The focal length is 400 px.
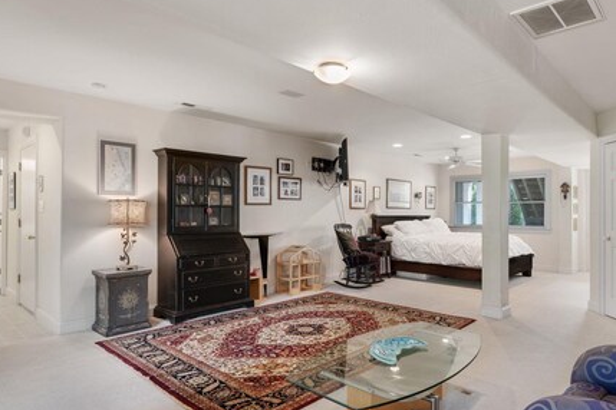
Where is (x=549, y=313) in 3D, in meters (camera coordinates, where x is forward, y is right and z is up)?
(4.35, 2.88, -1.29)

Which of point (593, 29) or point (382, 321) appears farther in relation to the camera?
point (382, 321)

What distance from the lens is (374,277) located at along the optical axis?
6.53 metres

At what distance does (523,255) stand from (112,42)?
21.5 ft

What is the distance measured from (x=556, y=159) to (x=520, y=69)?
5025 mm

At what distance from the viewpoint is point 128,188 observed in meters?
4.61

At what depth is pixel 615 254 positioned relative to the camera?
399 centimetres

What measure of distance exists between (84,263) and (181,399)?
2.36 m

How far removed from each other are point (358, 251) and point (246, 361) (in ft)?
11.7

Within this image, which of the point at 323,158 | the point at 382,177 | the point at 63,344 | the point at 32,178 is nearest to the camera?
the point at 63,344

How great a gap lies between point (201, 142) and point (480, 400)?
13.8 ft

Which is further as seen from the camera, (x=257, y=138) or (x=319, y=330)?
(x=257, y=138)

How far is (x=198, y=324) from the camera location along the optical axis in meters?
4.21

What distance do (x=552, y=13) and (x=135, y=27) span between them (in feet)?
8.42

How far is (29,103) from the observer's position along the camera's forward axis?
400 centimetres

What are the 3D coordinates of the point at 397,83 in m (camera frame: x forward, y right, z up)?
(2.79, 0.65, 0.86)

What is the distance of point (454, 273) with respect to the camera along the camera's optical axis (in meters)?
6.25

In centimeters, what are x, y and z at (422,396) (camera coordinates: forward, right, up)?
(198, 61, -101)

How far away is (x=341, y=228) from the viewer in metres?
6.66

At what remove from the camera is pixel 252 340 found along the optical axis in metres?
3.65

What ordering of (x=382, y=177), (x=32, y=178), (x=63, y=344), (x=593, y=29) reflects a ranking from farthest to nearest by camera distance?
(x=382, y=177)
(x=32, y=178)
(x=63, y=344)
(x=593, y=29)

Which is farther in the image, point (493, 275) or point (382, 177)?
point (382, 177)

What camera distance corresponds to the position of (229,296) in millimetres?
4819
